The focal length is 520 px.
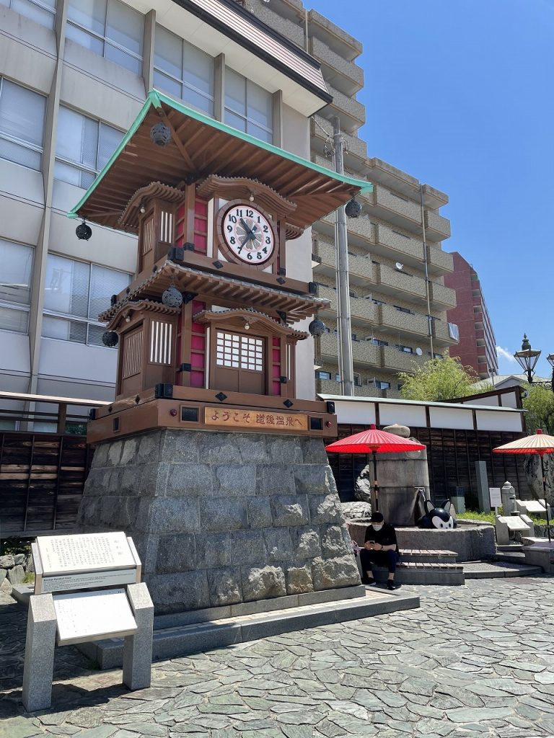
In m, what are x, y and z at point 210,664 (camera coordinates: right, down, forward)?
(-0.83, 3.70, 6.56)

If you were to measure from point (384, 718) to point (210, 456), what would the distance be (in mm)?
4762

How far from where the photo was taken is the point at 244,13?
68.1 feet

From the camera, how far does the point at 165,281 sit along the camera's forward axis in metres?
9.24

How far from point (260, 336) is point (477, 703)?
6780mm

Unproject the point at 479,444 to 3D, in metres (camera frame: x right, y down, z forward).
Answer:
(8.61, 3.21, 22.34)

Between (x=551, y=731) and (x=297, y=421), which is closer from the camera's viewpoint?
(x=551, y=731)

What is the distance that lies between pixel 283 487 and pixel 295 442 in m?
0.94

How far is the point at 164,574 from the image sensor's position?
25.2 feet

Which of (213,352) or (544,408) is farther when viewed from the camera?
(544,408)

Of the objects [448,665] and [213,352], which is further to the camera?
[213,352]

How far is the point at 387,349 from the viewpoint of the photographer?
38250mm

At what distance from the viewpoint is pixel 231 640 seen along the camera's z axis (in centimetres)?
741

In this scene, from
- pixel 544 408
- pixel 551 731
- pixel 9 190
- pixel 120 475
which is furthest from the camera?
pixel 544 408

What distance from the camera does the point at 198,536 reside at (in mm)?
8195

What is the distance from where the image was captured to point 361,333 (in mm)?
38969

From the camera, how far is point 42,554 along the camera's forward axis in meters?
5.91

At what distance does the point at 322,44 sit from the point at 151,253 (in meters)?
35.8

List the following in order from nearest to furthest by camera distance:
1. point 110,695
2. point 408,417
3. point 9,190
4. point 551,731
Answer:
point 551,731 → point 110,695 → point 9,190 → point 408,417

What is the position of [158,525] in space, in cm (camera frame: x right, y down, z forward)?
(-179, 235, 790)

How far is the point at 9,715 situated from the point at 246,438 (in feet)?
17.0

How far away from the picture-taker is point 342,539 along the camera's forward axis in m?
9.84

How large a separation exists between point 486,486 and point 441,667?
51.0 feet
